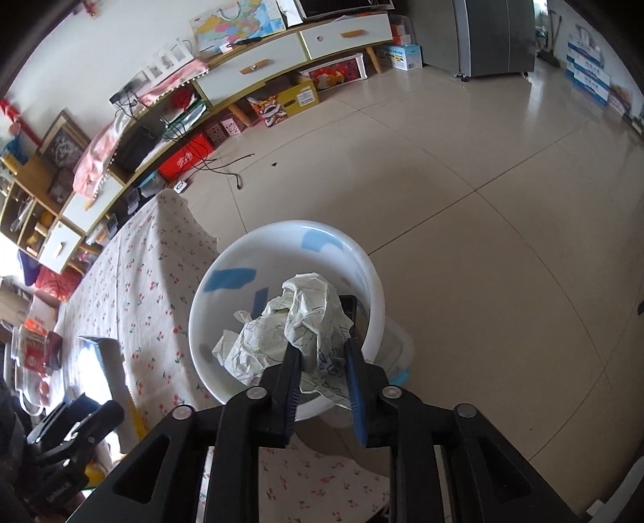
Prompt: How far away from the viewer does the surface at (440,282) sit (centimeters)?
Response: 48.4 cm

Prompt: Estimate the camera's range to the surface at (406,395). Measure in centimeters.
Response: 7.4 cm

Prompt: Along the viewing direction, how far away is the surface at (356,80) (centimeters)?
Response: 96.2 cm

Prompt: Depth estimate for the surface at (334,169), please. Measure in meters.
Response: 0.701 m

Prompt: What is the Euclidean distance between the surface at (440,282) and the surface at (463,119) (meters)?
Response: 0.696 m

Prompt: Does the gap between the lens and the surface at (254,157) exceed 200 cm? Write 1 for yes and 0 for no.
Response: 0

